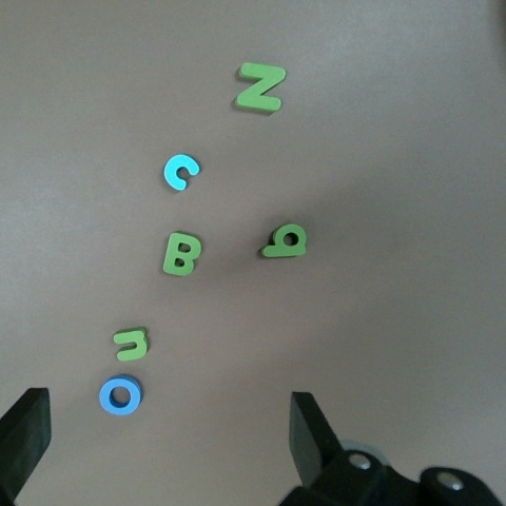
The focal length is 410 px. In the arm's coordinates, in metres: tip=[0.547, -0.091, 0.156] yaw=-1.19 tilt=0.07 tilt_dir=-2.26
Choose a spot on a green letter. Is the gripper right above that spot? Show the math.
Green letter: at (185, 248)
Spot straight below the gripper: (176, 307)
Gap right in the picture: about 0.008 m
Gap up in the picture: about 0.046 m
Picture right, in the arm's axes = (cos(yaw), sin(yaw)) = (cos(-1.19), sin(-1.19)) = (0.372, -0.928)
Picture up, in the arm's axes = (-sin(yaw), cos(yaw)) = (0.928, 0.372)
Move = gap right * picture right + gap up * picture up = 0.008 * (0.372, -0.928) + 0.046 * (0.928, 0.372) = (0.046, 0.010) m
Target = tip + move = (0.547, -0.091) + (0.046, 0.010) = (0.593, -0.081) m
Distance to move = sqrt(0.046^2 + 0.010^2) = 0.047 m
Lined up (within 0.02 m)? 0.047 >= 0.02, so no
